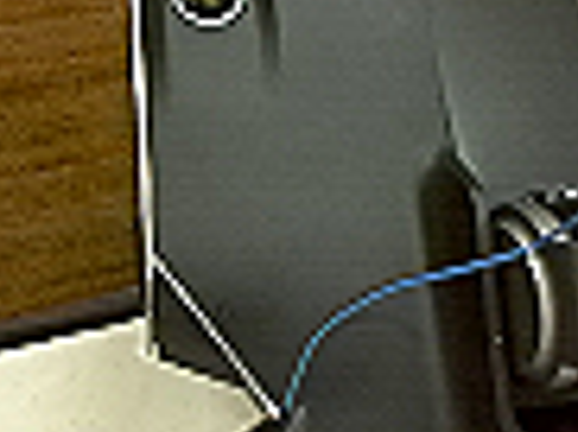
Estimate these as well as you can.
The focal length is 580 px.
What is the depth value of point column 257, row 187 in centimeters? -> 42.1 cm
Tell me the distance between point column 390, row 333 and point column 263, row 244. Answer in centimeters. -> 10.8 cm
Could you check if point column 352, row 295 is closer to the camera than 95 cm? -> Yes
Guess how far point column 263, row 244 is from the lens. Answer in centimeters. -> 41.3 cm
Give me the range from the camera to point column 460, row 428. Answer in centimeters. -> 39.1 cm
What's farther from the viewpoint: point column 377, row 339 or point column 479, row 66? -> Point column 479, row 66
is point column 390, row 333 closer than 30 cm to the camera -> No
